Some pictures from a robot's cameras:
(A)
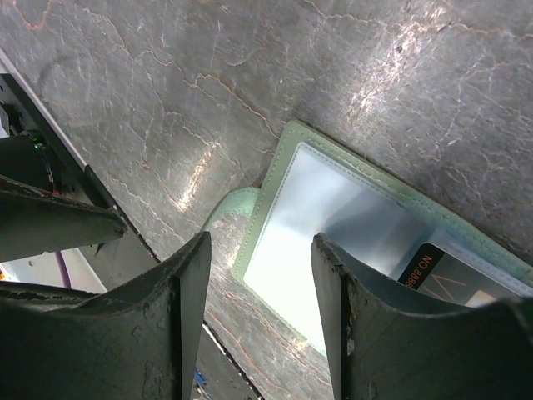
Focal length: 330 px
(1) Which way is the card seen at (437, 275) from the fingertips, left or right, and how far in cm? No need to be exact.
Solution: Right by 7 centimeters.
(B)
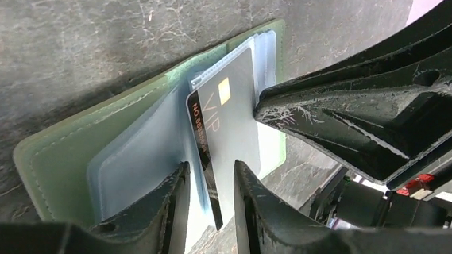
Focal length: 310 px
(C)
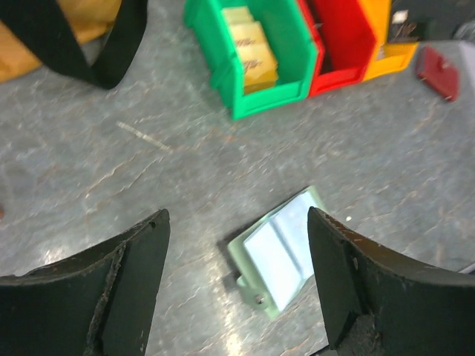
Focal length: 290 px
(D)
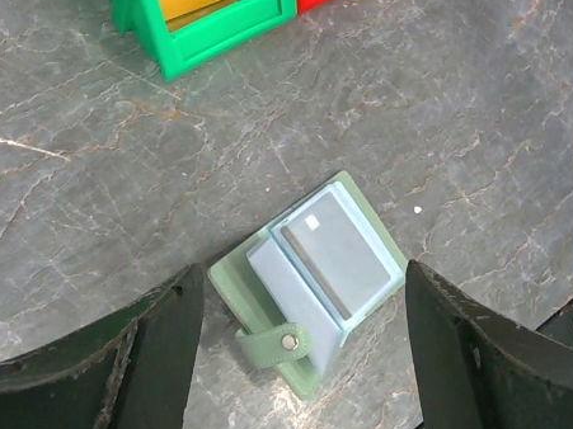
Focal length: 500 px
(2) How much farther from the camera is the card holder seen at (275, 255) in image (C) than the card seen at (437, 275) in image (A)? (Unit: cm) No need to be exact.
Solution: 23 centimeters.
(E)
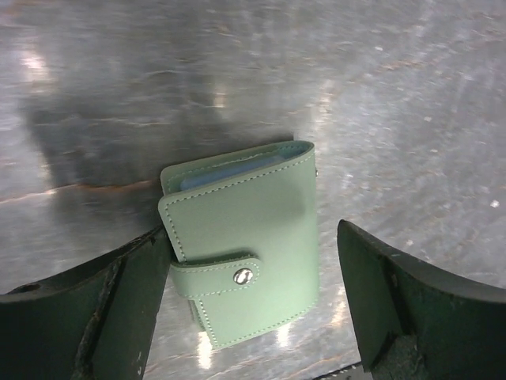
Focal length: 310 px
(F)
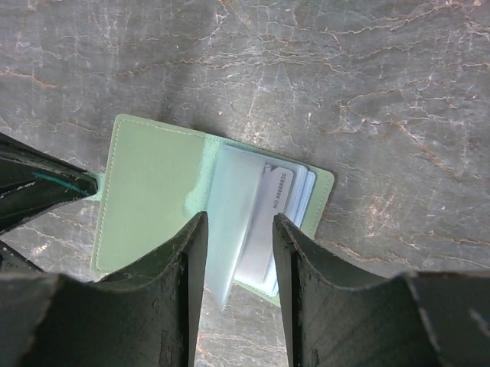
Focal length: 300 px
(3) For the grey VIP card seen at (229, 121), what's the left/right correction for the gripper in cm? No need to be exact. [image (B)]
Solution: Right by 1 centimeter.
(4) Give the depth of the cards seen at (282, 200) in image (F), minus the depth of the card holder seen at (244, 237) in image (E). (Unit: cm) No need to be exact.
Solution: 7 centimeters.
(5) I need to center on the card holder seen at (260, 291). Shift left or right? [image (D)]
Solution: Left.
